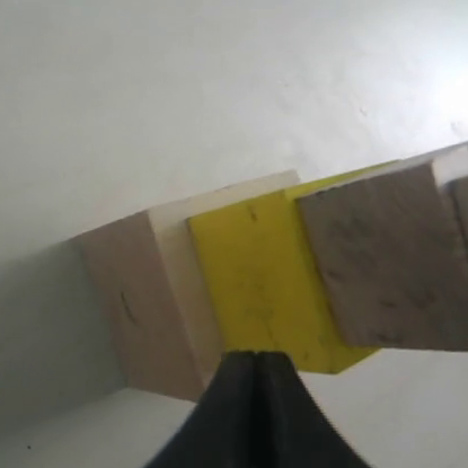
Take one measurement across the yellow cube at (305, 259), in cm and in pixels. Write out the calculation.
True span ≈ 5.9 cm
Endpoints: (288, 188), (334, 373)
Span in pixels = √((334 - 288)² + (373 - 188)²) = 191 px
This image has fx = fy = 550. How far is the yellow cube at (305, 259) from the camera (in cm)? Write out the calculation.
Distance from the camera = focal length · true span / span in pixels = 550 · 5.9 / 191 = 17.0 cm
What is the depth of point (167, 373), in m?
0.234
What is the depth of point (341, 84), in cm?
39.5
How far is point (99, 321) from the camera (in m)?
0.272
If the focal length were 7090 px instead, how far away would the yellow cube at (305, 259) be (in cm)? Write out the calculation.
Distance from the camera = focal length · true span / span in pixels = 7090 · 5.9 / 191 = 219.0 cm
